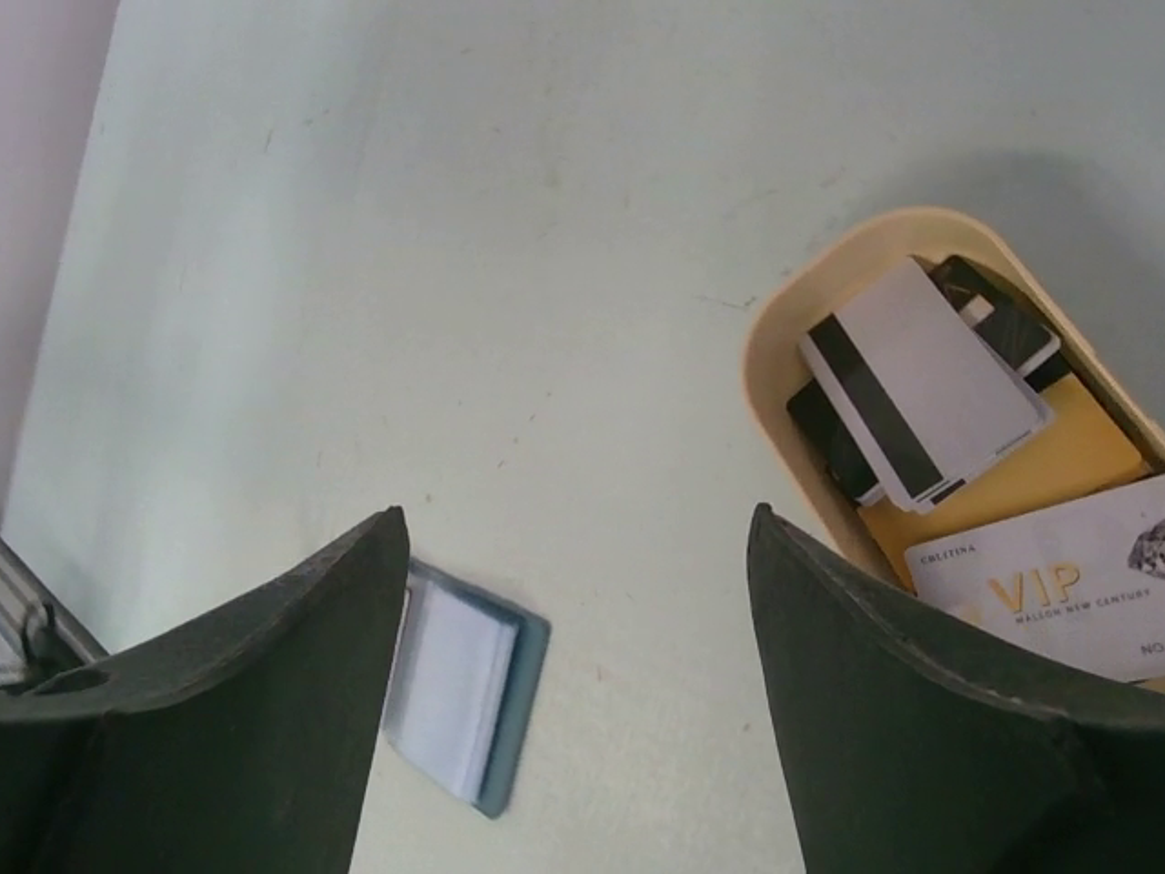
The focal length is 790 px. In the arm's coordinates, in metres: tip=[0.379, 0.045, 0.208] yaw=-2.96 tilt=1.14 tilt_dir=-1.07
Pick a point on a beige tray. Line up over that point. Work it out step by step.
Beige tray: at (927, 232)
Spot straight below the gripper: (858, 539)
Offset right in the picture ≈ 0.039 m
Offset up in the picture ≈ 0.105 m
Picture right, in the arm's axes = (cos(yaw), sin(yaw)) = (cos(-2.96), sin(-2.96)) = (-0.984, -0.181)
Picture up, in the arm's axes = (-sin(yaw), cos(yaw)) = (0.181, -0.984)
Move = offset right * picture right + offset up * picture up = 0.039 * (-0.984, -0.181) + 0.105 * (0.181, -0.984) = (-0.019, -0.110) m
Goal = tip + move = (0.379, 0.045) + (-0.019, -0.110) = (0.360, -0.065) m
Distance to move = sqrt((-0.019)^2 + (-0.110)^2) = 0.112 m
Lined up already (within 0.02 m)? 0.112 >= 0.02, so no
